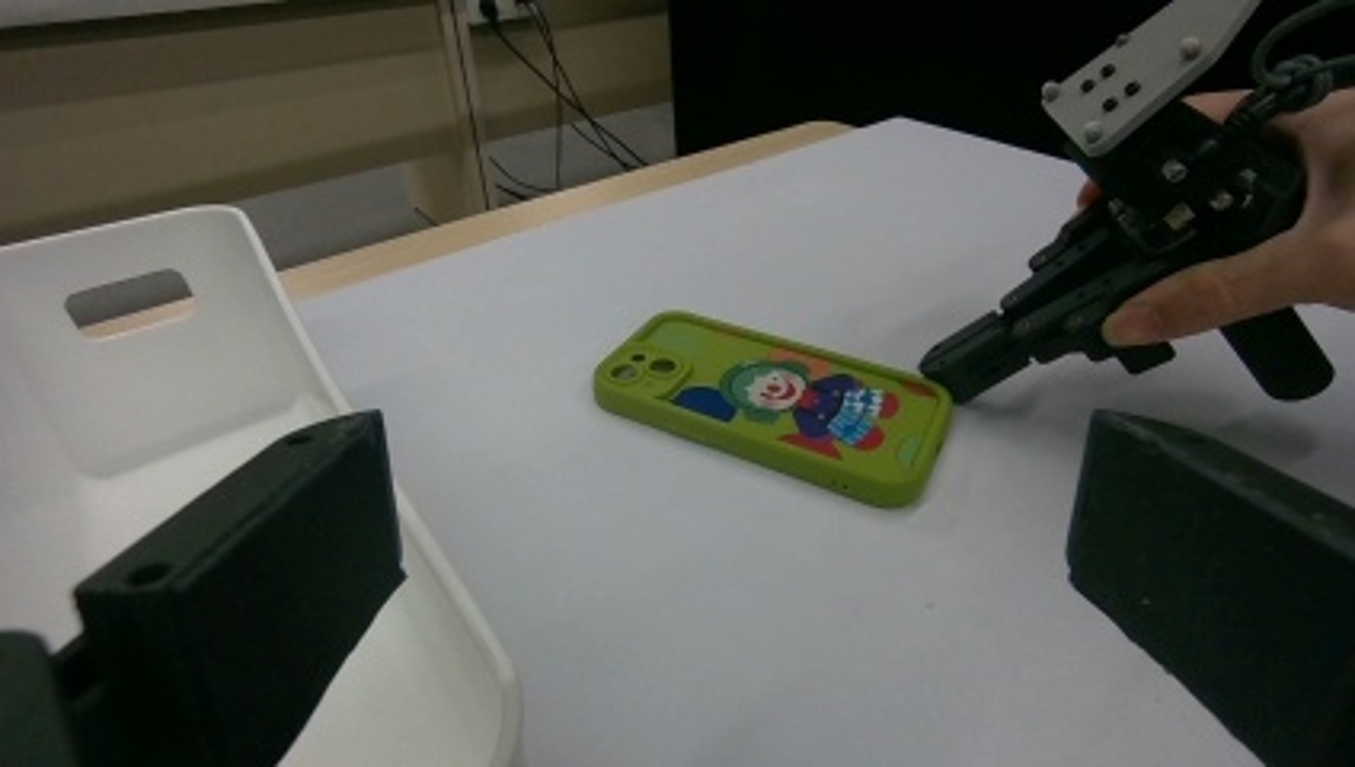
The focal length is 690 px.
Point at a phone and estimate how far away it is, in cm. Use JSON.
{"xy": [803, 407], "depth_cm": 29.6}
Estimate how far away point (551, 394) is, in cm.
32.1
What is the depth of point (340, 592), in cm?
7.8
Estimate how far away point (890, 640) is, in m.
0.214
